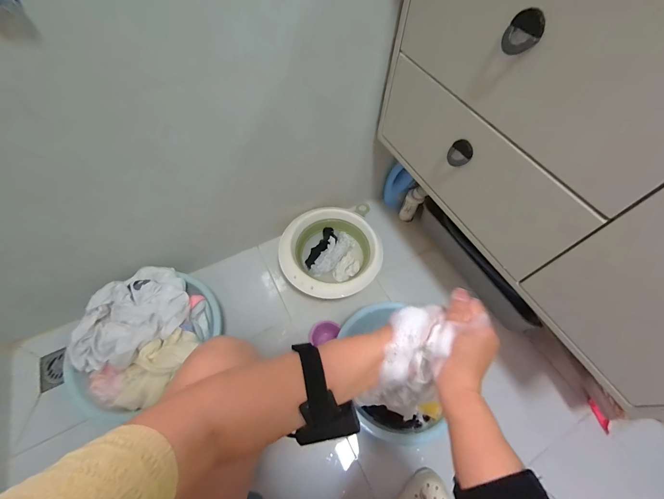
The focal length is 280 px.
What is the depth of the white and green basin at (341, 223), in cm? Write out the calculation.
Opposite edges: (277, 251), (383, 251)
Physical span ~ 32.6 cm
Span in the image = 383 - 277 = 106 px
Depth = focal length * physical span / span in the image = 280 * 32.6 / 106 = 86.1 cm
